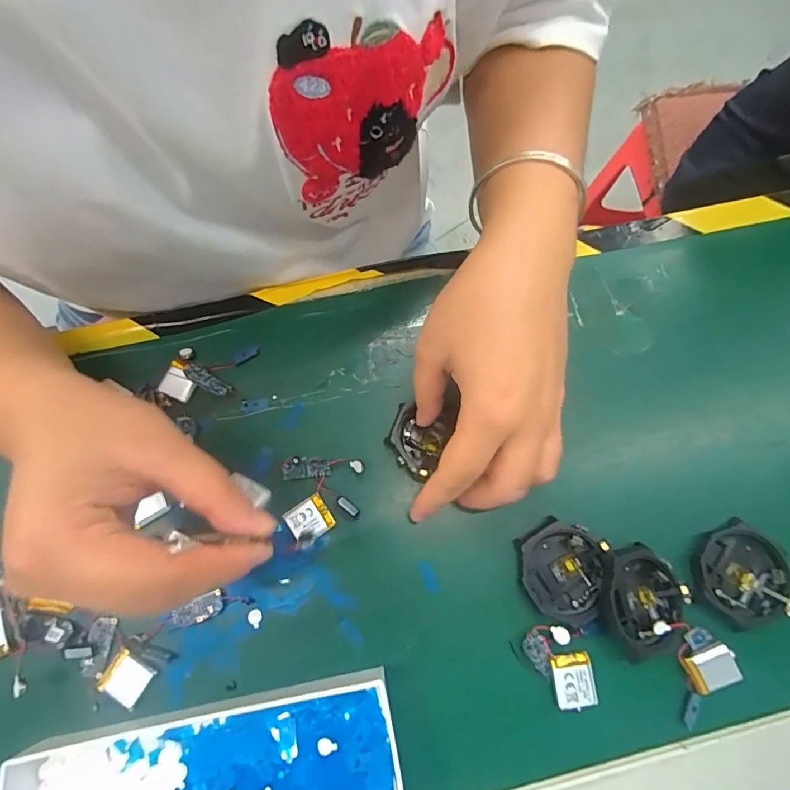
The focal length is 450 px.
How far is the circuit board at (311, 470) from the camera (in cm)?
26.1
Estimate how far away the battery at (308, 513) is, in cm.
25.3
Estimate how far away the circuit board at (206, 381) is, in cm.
26.9
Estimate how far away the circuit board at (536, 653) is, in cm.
23.4
